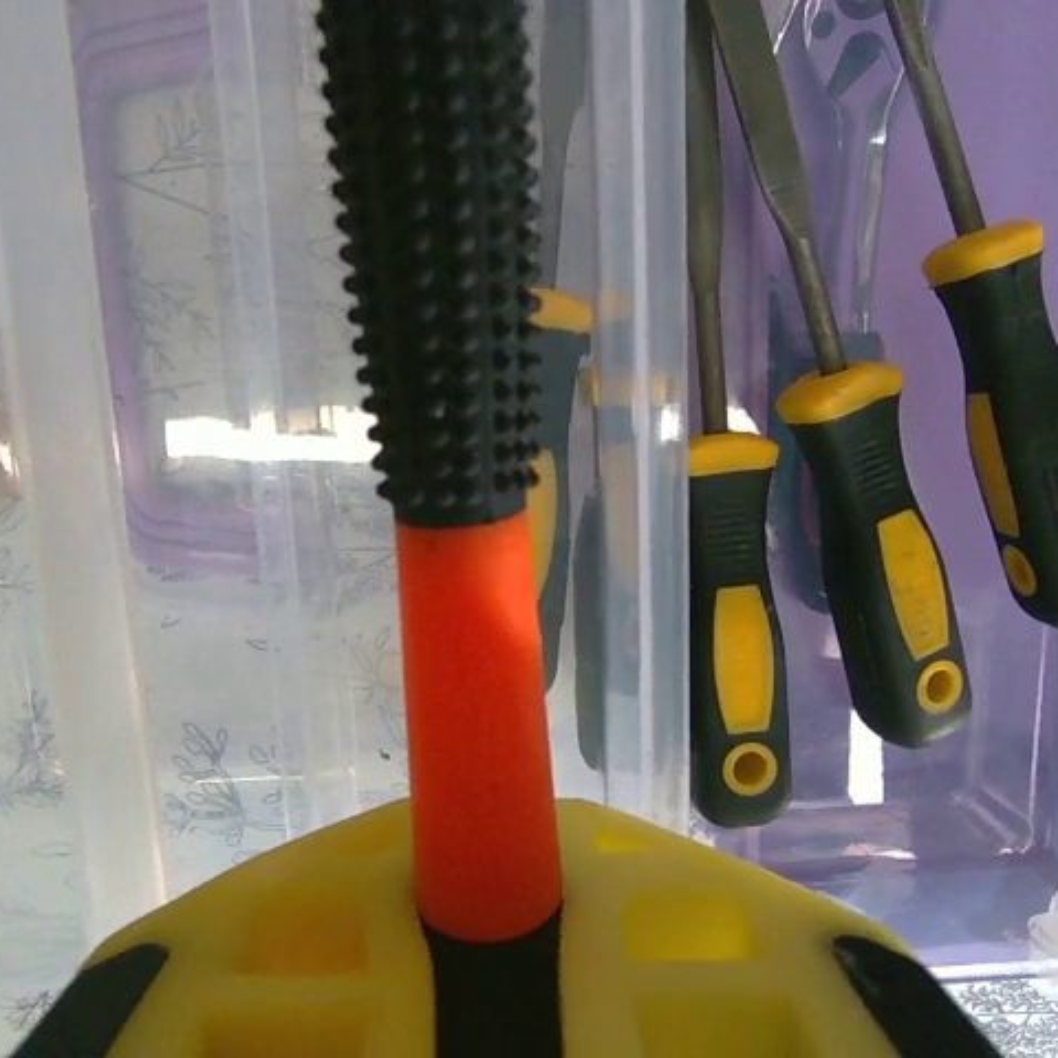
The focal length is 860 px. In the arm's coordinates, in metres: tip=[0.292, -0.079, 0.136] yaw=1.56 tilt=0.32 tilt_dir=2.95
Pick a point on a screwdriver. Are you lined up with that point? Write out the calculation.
Screwdriver: pixel (1039, 450)
Going straight down, the gripper lands at: (502, 844)
Gap right in the image ≈ 0.080 m
Gap up in the image ≈ 0.040 m
Image right, in the arm's axes = (cos(yaw), sin(yaw)) = (cos(1.56), sin(1.56)) = (0.011, 1.000)
Image up, in the arm's axes = (-sin(yaw), cos(yaw)) = (-1.000, 0.011)
Move = gap right * image right + gap up * image up = 0.080 * (0.011, 1.000) + 0.040 * (-1.000, 0.011) = (-0.039, 0.080) m
New position = tip + move = (0.292, -0.079) + (-0.039, 0.080) = (0.253, 0.001) m
Distance to move = sqrt((-0.039)^2 + 0.080^2) = 0.089 m
Lined up (within 0.02 m)? 0.089 >= 0.02, so no
